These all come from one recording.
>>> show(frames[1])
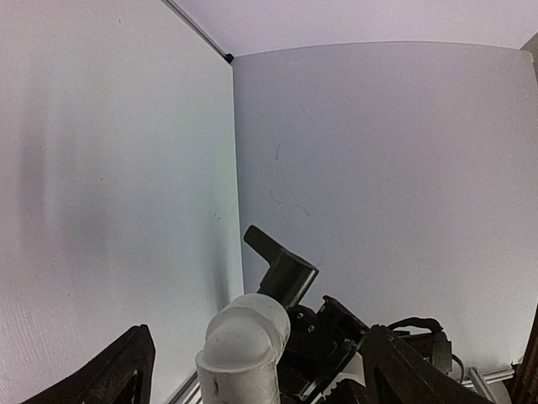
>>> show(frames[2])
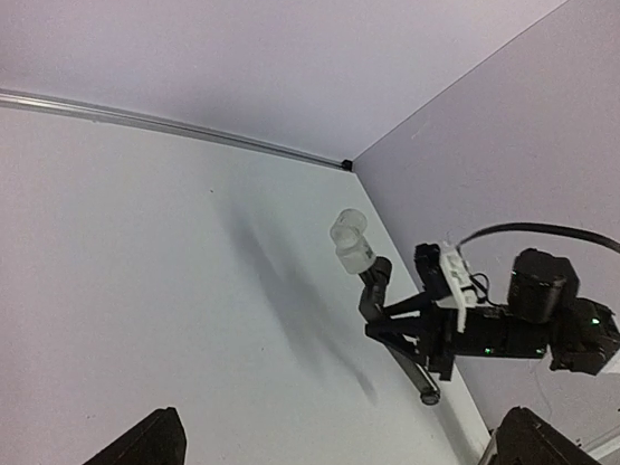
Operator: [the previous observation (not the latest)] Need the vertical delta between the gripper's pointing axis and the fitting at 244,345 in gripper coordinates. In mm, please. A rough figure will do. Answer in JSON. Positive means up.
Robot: {"up_mm": -5}
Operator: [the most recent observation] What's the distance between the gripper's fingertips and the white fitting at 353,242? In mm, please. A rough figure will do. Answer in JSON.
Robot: {"estimate_mm": 349}
